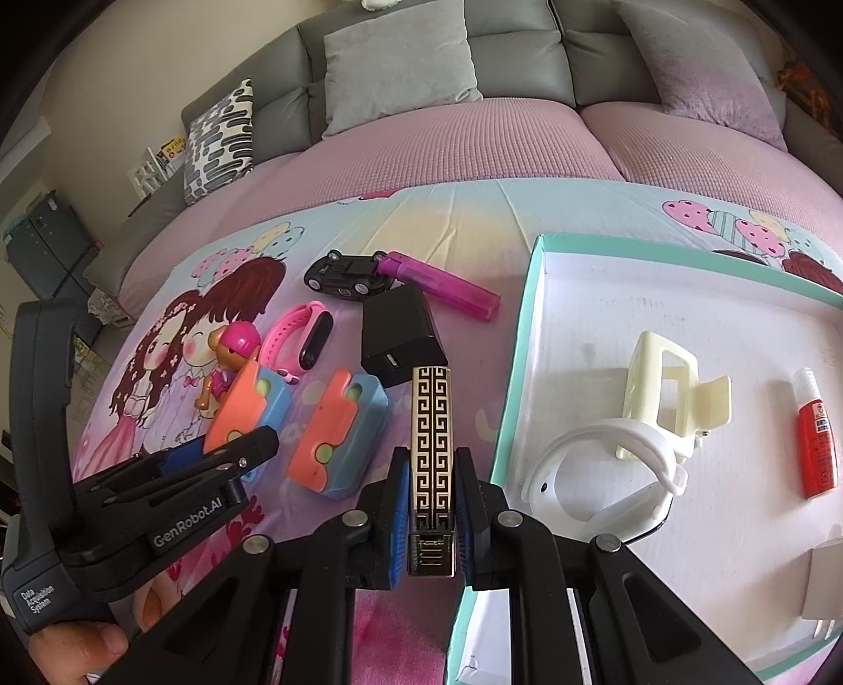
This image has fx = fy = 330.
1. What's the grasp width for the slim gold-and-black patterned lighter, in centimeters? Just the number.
1.4
